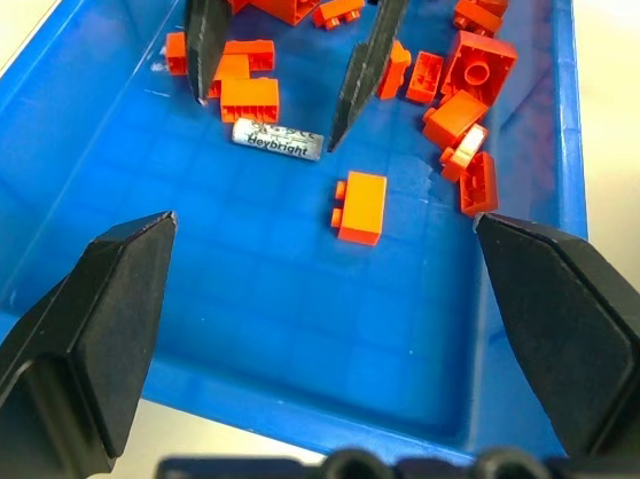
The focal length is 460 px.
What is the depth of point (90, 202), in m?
0.214
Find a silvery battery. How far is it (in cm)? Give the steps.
Pixel: (276, 142)
Opposite edges: (232, 129), (322, 149)
Size in the image = √((322 − 232)² + (149 − 129)²) = 92 px
Actual size ≈ 4.6 cm
Depth = focal length × actual size ÷ size in the image = 460 × 4.6 ÷ 92 = 23.0 cm
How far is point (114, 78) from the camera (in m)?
0.238
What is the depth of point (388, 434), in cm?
12.5
